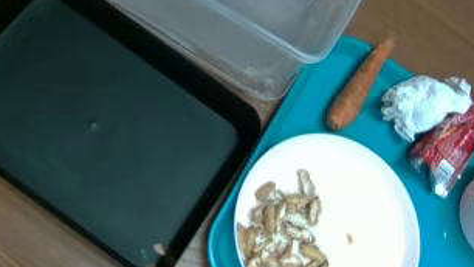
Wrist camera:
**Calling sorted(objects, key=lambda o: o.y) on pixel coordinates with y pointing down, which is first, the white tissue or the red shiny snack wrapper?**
the white tissue

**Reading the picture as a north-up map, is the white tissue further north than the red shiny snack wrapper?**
yes

